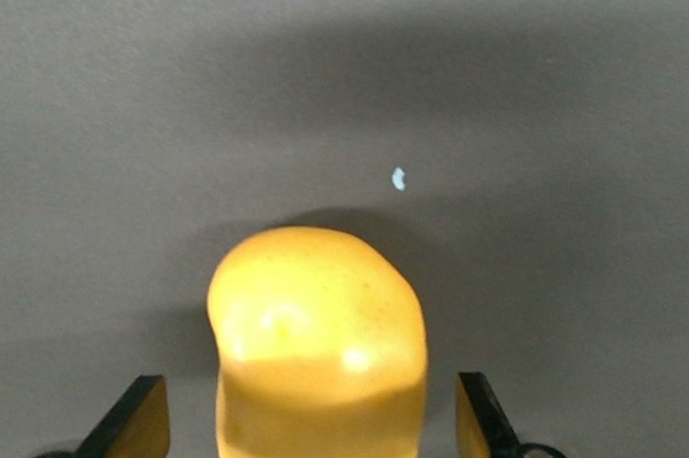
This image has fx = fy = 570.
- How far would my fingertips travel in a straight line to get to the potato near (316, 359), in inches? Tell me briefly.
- Straight-line range from the fingertips to the potato near (316, 359): 1.5 inches.
